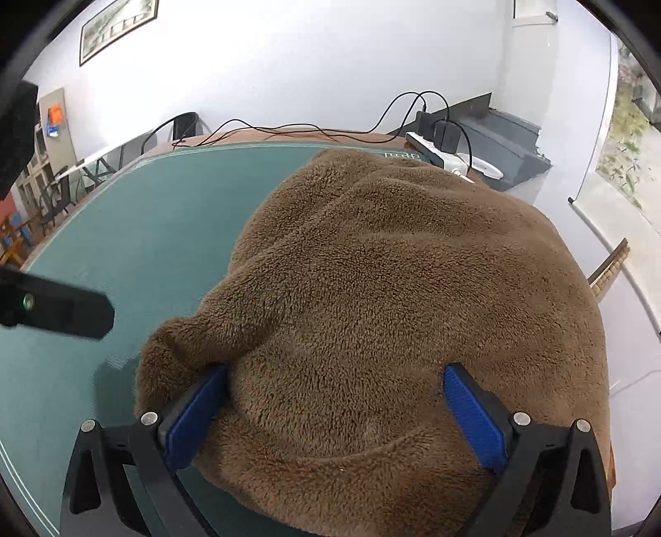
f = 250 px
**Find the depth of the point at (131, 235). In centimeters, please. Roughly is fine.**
24 centimeters, roughly.

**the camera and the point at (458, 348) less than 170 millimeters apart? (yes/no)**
yes

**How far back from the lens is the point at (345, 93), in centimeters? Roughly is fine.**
146 centimeters.

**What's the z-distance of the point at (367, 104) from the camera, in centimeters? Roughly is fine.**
I'd estimate 152 centimeters.

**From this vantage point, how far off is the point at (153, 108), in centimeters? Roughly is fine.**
Maybe 138 centimeters.

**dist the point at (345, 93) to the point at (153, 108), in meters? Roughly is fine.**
I get 1.71 meters.

